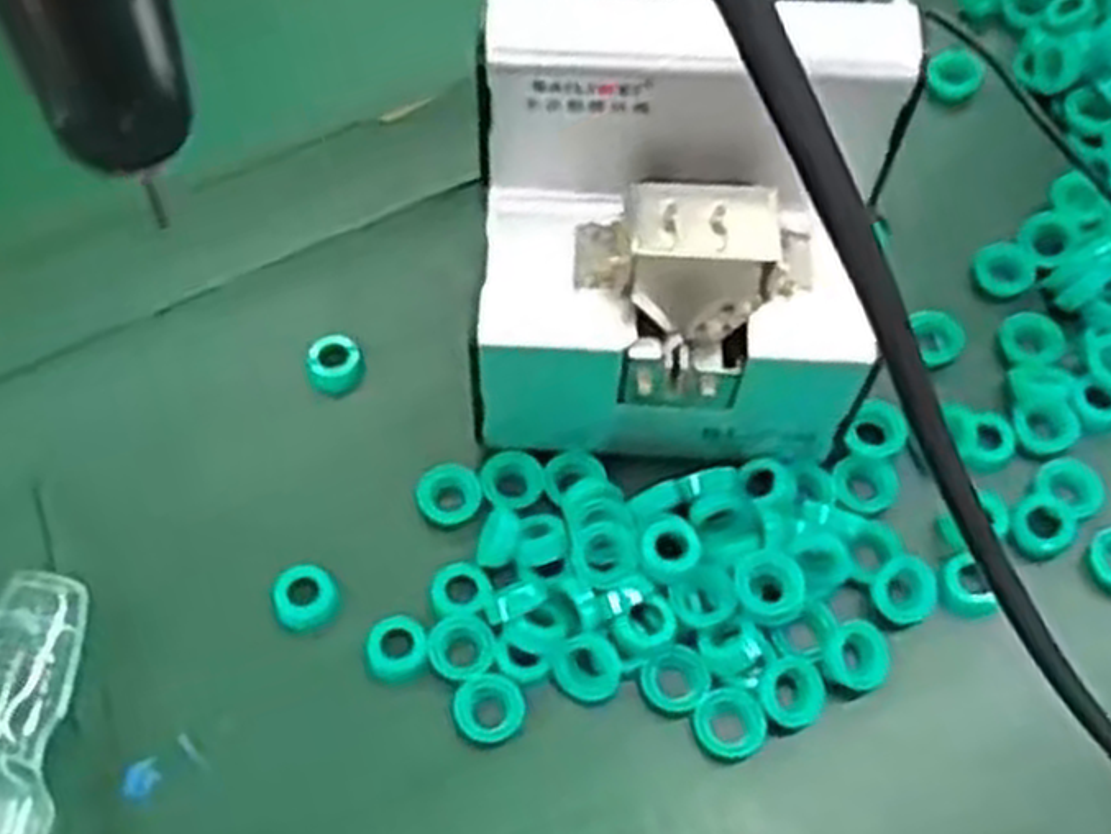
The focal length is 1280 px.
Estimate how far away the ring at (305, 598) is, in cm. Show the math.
Edges: (305, 563), (305, 634)
Actual size ≈ 2.4 cm
Size in the image = 634 − 563 = 71 px
Distance = focal length × actual size / size in the image = 1280 × 2.4 / 71 = 43.3 cm
